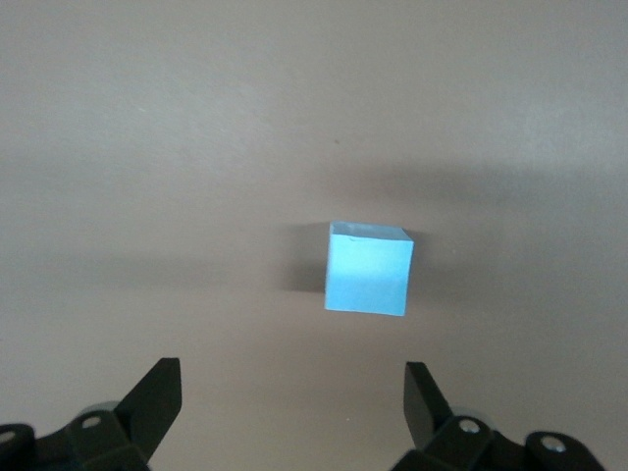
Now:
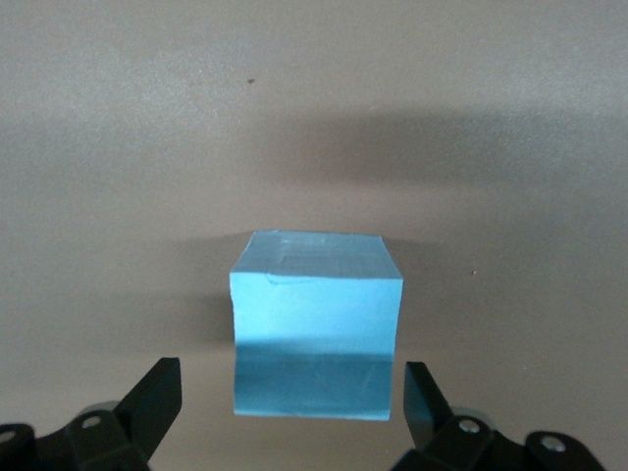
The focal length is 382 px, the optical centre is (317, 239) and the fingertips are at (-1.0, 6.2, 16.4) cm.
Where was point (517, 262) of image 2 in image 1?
[479, 247]
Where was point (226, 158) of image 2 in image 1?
[319, 182]
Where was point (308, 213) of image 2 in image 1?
[361, 213]
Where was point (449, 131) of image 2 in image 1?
[441, 173]
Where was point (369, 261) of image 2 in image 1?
[396, 235]
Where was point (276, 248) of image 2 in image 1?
[347, 228]
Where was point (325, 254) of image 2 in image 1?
[373, 231]
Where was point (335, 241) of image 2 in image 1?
[376, 228]
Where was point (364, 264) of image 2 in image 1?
[393, 236]
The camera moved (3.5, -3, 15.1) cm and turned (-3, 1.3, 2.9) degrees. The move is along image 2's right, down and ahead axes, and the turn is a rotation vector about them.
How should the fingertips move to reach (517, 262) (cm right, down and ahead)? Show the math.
Match in image 1: (479, 247)
Lens distortion: small
Without the rotation = (479, 247) rotated by (3, -1.3, -2.9) degrees = (469, 219)
Disparity in x = 469 − 517 = -48 px
Pixels from centre = 469 − 317 = 152 px
Depth = (focal length × move right − pixels from centre × move ahead) ÷ disparity = (382 × 3.5 − 152 × 15.1) ÷ (-48) = (1337 − 2295.2) ÷ (-48) = -958.2 ÷ (-48) = 20.0 cm
Right of the camera = (x − centre x) × depth ÷ focal length = (517 − 317) × 20.0 ÷ 382 = 10.5 cm
Down from the camera = (y − centre y) × depth ÷ focal length = (262 − 239) × 20.0 ÷ 382 = 1.2 cm
Offset = (right, down, depth) − fingertips = (10.5, 1.2, 20.0) − (-1.0, 6.2, 16.4) = (11.5, -5.0, 3.6) cm
If I closed now, would that point be between the fingertips? no
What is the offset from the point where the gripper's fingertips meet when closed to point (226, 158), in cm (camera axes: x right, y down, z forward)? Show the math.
Match in image 1: (319, 182)
Lens distortion: small
Without the rotation = (319, 182) rotated by (3, -1.3, -2.9) degrees = (307, 162)
Disparity in x = 307 − 226 = 81 px
Pixels from centre = 307 − 317 = -10 px
Depth = (focal length × move right − pixels from centre × move ahead) ÷ disparity = (382 × 3.5 − (-10) × 15.1) ÷ 81 = (1337 − (-151)) ÷ 81 = 1488 ÷ 81 = 18.4 cm
Right of the camera = (x − centre x) × depth ÷ focal length = (226 − 317) × 18.4 ÷ 382 = -4.4 cm
Down from the camera = (y − centre y) × depth ÷ focal length = (158 − 239) × 18.4 ÷ 382 = -3.9 cm
Offset = (right, down, depth) − fingertips = (-4.4, -3.9, 18.4) − (-1.0, 6.2, 16.4) = (-3.4, -10.1, 2.0) cm
If I closed now, would that point be between the fingertips? no
